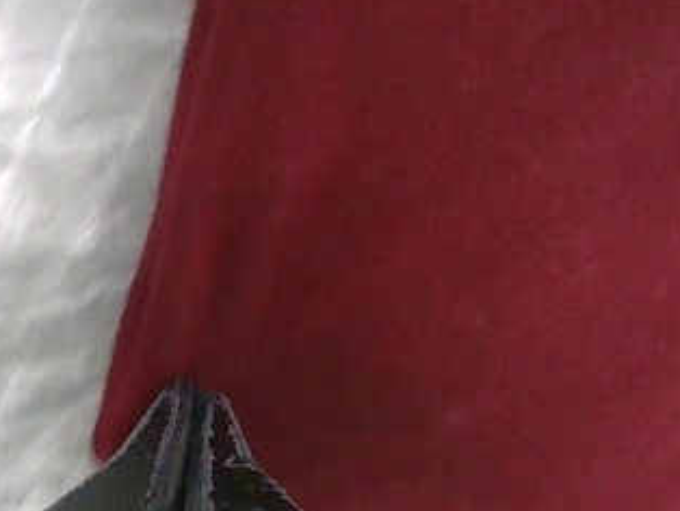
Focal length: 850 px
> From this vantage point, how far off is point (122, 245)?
14.1 cm
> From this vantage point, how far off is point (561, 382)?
18.4 cm
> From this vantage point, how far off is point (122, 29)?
12.7 cm
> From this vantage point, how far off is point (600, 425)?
19.3 cm
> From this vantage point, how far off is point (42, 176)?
13.1 cm
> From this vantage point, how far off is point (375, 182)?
15.1 cm
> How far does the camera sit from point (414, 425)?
17.7 cm
